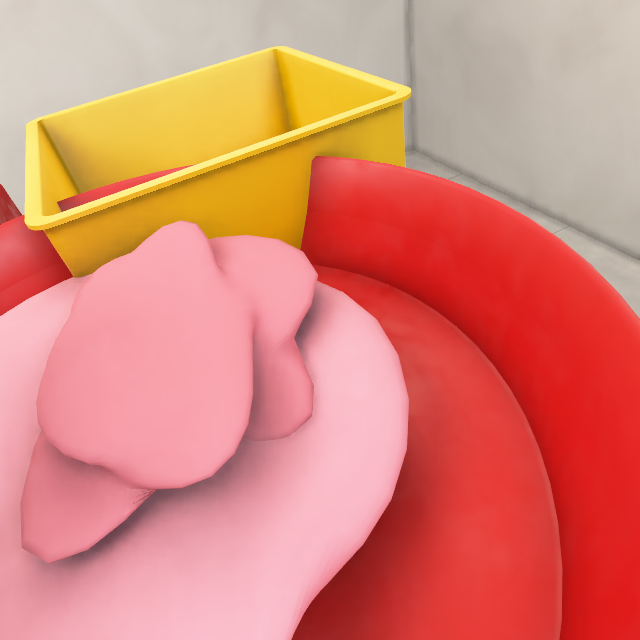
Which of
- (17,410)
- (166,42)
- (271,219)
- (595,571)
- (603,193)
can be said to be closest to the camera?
(595,571)

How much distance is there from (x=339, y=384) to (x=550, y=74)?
1.704 m

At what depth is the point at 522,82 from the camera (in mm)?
1646

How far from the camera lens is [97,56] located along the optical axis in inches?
63.61

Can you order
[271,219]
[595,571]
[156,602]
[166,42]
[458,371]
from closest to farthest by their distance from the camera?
1. [156,602]
2. [595,571]
3. [458,371]
4. [271,219]
5. [166,42]

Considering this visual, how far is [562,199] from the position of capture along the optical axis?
1704 millimetres

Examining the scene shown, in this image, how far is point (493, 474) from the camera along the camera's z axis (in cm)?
28.5

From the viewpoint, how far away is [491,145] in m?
1.911

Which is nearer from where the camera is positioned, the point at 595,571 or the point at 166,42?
the point at 595,571

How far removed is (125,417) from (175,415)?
0.91 inches

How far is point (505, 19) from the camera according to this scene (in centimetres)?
160.1

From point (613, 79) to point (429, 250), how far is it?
4.596 ft

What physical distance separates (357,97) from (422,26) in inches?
72.22

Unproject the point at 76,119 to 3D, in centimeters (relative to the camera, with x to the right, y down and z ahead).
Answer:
(-31.3, -25.8, 59.3)

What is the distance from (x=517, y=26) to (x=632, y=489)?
1.817 meters

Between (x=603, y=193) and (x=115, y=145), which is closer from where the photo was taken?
(x=115, y=145)

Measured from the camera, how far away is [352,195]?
16.62 inches

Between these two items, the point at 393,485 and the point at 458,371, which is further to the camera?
the point at 458,371

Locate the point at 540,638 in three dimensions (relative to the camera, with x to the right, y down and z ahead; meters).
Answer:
(0.106, 0.154, 0.223)

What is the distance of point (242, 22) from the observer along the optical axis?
69.19 inches

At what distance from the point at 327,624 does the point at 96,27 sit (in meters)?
1.920

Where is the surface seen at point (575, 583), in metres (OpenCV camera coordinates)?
(0.125, 0.129, 0.226)

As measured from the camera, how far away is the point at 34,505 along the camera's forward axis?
211 millimetres
